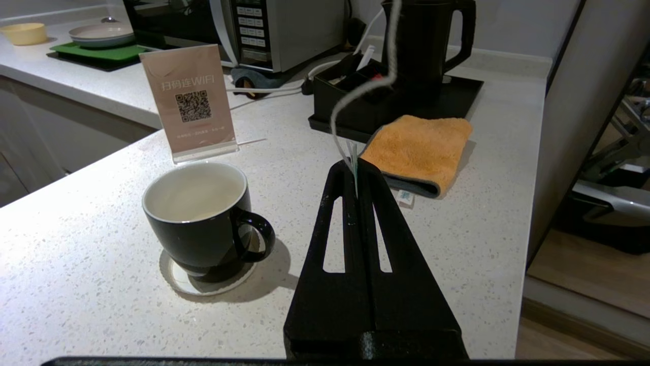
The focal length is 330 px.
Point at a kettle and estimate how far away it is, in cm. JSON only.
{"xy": [425, 22], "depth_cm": 59.1}
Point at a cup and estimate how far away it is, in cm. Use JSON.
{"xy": [176, 210], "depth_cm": 31.4}
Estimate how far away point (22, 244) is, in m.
0.37
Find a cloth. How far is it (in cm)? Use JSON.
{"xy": [416, 145], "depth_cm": 48.7}
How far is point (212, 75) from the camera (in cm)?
47.0
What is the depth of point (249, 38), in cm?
70.4
